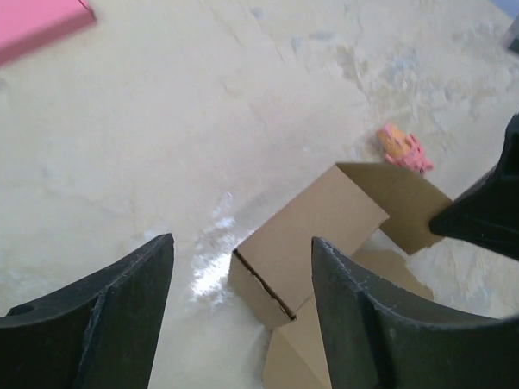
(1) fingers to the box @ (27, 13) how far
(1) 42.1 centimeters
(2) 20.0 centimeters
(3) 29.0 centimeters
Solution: 1
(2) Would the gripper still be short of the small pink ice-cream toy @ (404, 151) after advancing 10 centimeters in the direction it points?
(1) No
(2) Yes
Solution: 2
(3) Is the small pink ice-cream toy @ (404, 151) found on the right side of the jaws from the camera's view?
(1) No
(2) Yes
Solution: 2
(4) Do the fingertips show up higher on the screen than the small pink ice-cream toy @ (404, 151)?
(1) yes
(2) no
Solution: 2
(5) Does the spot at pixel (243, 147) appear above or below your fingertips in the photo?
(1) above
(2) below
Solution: 1
